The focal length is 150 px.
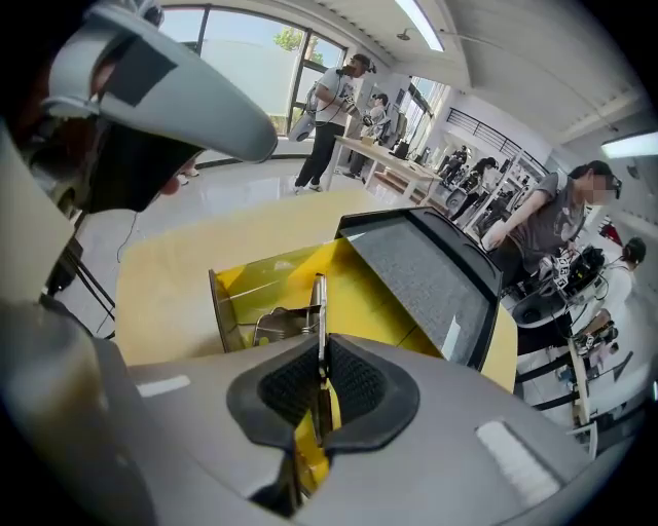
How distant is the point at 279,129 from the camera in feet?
22.994
